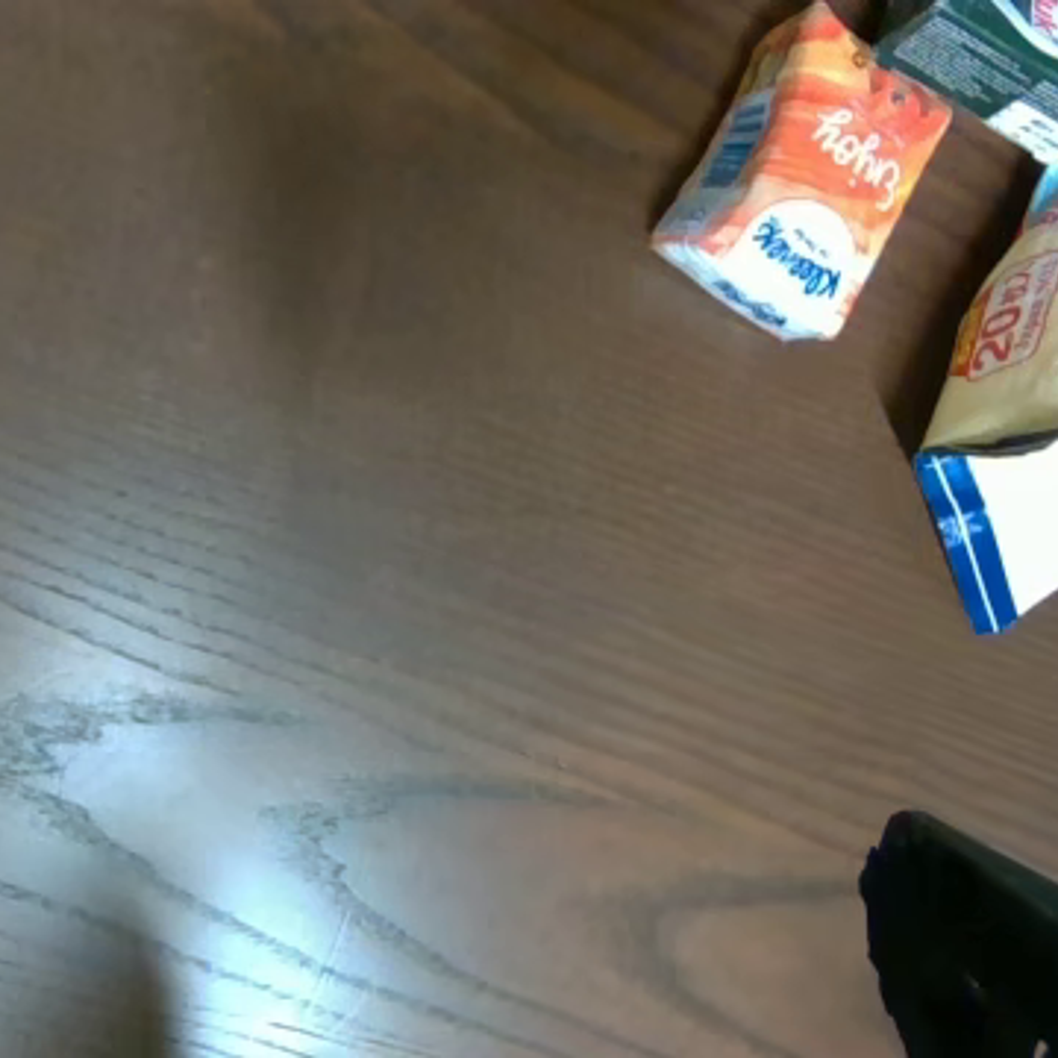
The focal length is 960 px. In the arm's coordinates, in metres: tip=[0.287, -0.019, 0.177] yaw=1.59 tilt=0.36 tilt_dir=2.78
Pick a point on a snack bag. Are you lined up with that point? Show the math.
Snack bag: at (777, 224)
Where the gripper would land: (306, 572)
Error right in the picture ≈ 0.120 m
Error up in the picture ≈ 0.096 m
Picture right, in the arm's axes = (cos(yaw), sin(yaw)) = (cos(1.59), sin(1.59)) = (-0.019, 1.000)
Picture up, in the arm's axes = (-sin(yaw), cos(yaw)) = (-1.000, -0.019)
Move = error right * picture right + error up * picture up = 0.120 * (-0.019, 1.000) + 0.096 * (-1.000, -0.019) = (-0.098, 0.118) m
Goal = tip + move = (0.287, -0.019) + (-0.098, 0.118) = (0.189, 0.099) m
Distance to move = sqrt((-0.098)^2 + 0.118^2) = 0.153 m
Lined up (within 0.02 m)? 0.153 >= 0.02, so no
